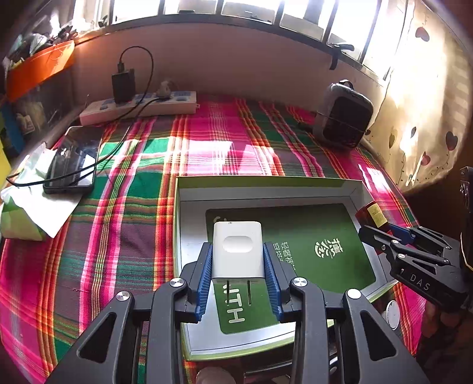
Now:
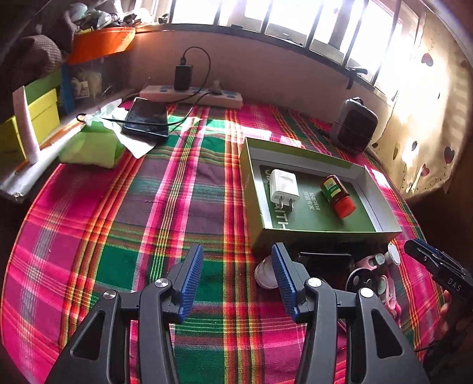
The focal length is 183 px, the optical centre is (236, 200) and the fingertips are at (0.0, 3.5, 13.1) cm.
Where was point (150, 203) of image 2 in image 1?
[77, 293]
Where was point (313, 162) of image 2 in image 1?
[286, 190]
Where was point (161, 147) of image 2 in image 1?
[86, 201]
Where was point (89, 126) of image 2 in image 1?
[7, 204]
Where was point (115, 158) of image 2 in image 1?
[40, 231]
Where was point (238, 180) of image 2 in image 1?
[172, 246]
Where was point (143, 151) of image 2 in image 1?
[63, 219]
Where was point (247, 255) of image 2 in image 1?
[186, 360]
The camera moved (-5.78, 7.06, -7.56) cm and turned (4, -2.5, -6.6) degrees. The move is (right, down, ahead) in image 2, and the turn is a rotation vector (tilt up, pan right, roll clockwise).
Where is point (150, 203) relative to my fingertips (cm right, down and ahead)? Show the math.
Same point in image 1: (77, 293)
Lens distortion: too large to triangulate
Depth by eye ≈ 17.8 cm
Right of the camera ≈ -9.0 cm
Down from the camera ≈ 0.3 cm
From the fingertips = (right, down, depth) − fingertips = (-9.0, 0.3, 17.8) − (0.0, 3.5, 13.1) = (-9.0, -3.2, 4.7) cm
Between the fingers? no
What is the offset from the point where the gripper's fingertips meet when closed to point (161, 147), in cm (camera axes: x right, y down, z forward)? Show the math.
Same point in image 1: (86, 201)
Lens distortion: too large to triangulate
Depth by eye ≈ 24.2 cm
Right of the camera ≈ -10.9 cm
Down from the camera ≈ -7.8 cm
From the fingertips = (right, down, depth) − fingertips = (-10.9, -7.8, 24.2) − (0.0, 3.5, 13.1) = (-10.9, -11.3, 11.1) cm
Between the fingers? no
